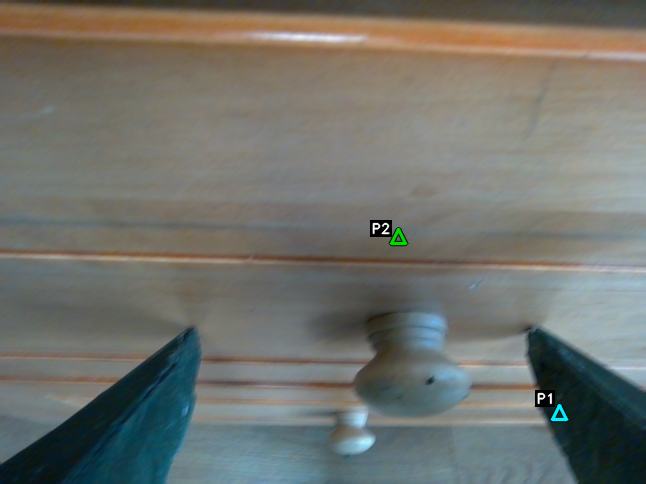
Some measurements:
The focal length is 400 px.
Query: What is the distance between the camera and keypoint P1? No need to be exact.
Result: 9 cm from the camera.
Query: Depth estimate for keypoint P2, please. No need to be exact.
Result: Keypoint P2 sits about 6 cm away.
